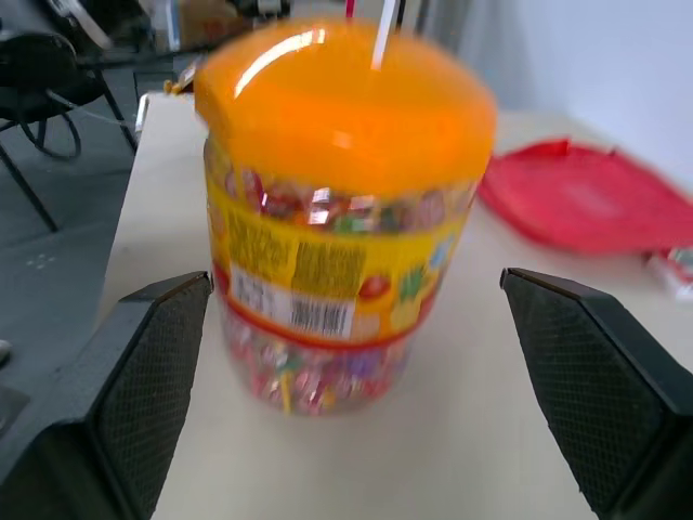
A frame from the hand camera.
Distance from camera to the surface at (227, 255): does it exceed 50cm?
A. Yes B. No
B.
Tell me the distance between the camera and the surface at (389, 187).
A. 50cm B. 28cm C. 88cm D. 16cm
D.
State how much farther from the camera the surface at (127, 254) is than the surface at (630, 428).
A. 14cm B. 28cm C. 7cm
B.
